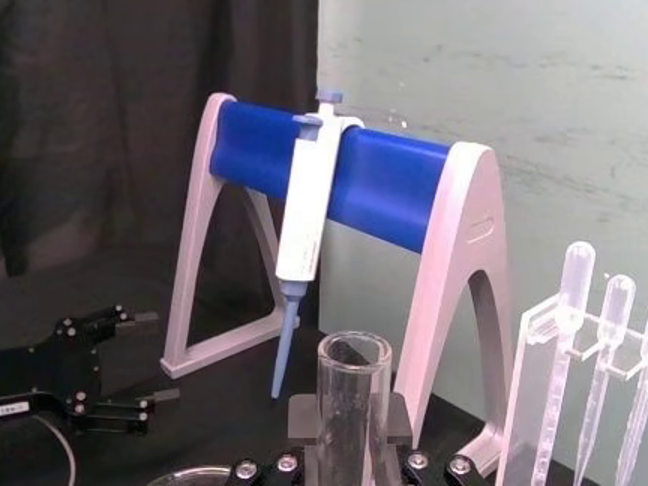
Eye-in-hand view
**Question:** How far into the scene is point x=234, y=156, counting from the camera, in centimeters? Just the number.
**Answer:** 52.9

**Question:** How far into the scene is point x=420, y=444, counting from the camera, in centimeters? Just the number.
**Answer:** 53.0

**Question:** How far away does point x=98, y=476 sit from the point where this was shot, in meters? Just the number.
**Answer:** 0.480

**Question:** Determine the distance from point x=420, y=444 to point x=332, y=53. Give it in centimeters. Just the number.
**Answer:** 64.8

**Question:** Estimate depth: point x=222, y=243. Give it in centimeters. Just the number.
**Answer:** 102.0

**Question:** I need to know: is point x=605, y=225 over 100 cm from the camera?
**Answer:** No.

